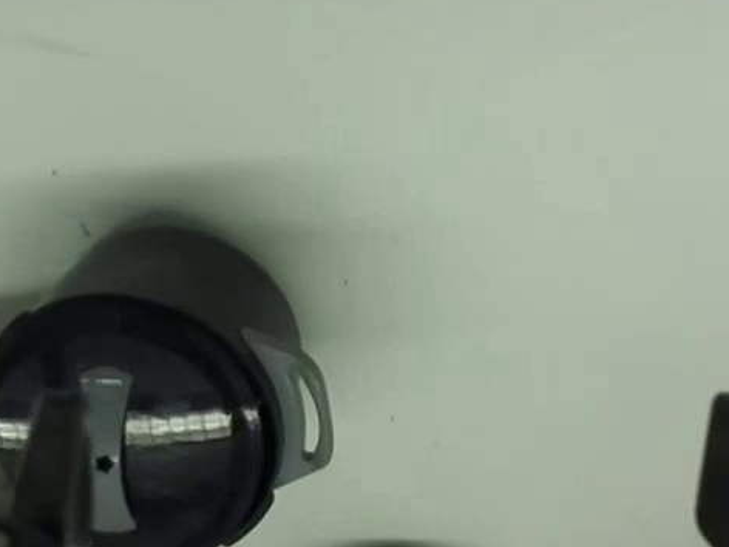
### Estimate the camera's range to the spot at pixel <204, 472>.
407 mm

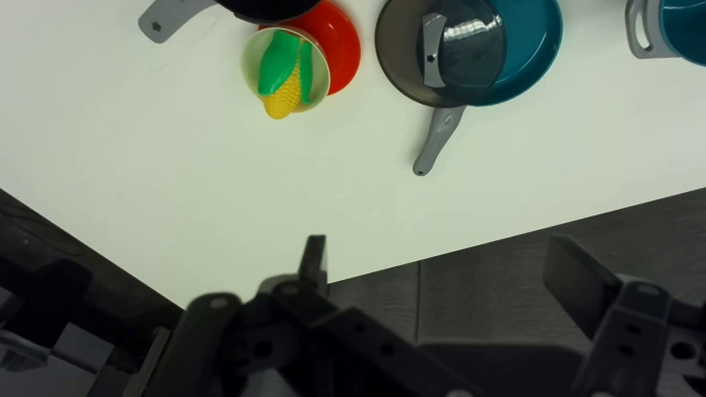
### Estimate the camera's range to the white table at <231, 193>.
526 mm

